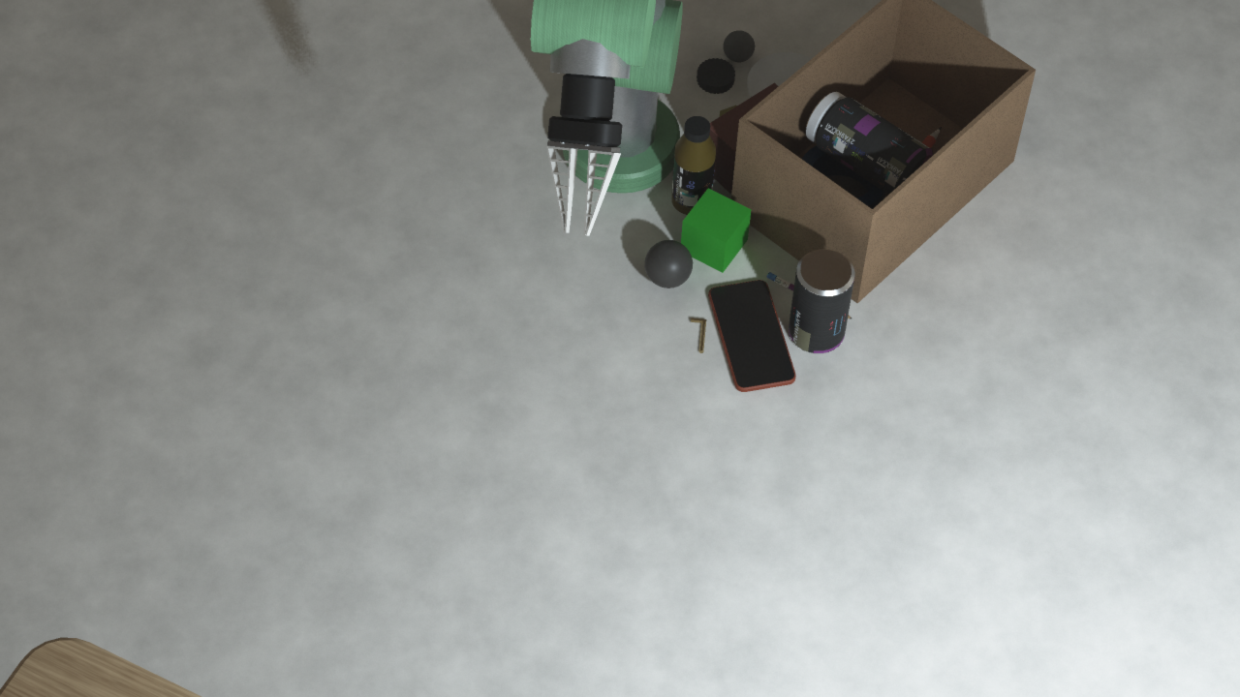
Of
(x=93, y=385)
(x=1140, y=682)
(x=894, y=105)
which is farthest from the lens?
(x=894, y=105)

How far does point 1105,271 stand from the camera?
10.162ft

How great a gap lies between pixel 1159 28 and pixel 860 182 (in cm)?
47.6

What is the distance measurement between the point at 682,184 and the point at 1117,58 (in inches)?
24.27

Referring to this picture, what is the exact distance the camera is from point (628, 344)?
9.900 ft

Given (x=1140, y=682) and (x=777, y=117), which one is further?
(x=777, y=117)

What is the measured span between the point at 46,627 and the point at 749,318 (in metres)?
0.87

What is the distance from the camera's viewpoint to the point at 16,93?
10.526 ft

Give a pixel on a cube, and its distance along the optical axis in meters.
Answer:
(716, 229), 3.043 meters

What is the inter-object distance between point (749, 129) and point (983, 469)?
472mm

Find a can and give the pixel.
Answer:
(821, 301)

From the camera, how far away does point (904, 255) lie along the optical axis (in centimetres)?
308.5

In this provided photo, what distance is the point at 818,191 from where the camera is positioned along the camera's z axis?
116.95 inches

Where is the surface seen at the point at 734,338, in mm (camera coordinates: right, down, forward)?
(133, -12, 3016)

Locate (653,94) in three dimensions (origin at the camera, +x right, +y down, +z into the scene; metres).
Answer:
(0.039, -0.300, 3.066)

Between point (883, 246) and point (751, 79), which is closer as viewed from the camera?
point (883, 246)

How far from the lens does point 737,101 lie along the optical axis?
3.23m

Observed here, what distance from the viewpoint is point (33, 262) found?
10.041 ft

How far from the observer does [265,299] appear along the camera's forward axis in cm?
303.9
